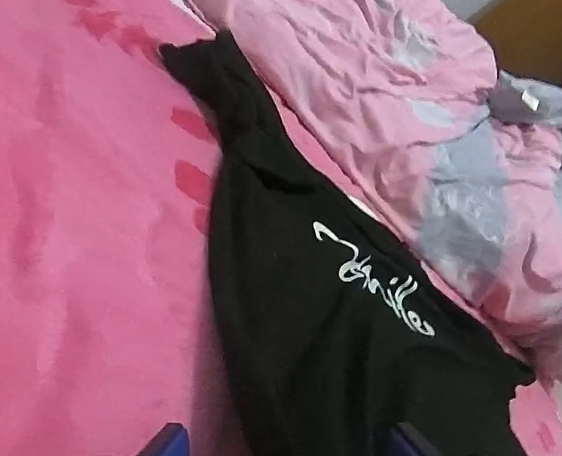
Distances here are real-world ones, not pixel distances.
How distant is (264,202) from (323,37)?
0.425m

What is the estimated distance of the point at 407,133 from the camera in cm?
72.9

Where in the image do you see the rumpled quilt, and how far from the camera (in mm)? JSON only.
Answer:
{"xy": [360, 16], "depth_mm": 850}

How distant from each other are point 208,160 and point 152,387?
22.1cm

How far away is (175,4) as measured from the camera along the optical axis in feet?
2.101

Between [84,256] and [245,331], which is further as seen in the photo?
[245,331]

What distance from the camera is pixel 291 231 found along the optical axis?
0.403 metres

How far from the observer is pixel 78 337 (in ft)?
0.571

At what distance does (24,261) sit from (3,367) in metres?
0.045

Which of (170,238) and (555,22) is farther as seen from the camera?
(555,22)

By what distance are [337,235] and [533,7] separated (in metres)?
2.306

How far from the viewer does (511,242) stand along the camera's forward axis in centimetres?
74.5

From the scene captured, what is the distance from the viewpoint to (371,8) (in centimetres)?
87.4

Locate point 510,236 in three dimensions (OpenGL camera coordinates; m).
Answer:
(0.323, -0.006, -0.744)

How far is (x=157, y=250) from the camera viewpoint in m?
0.251

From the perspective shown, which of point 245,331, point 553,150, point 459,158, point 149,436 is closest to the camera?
point 149,436

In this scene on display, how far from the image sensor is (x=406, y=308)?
1.688 ft

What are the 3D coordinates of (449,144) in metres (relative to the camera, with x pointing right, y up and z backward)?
(0.252, 0.131, -0.811)
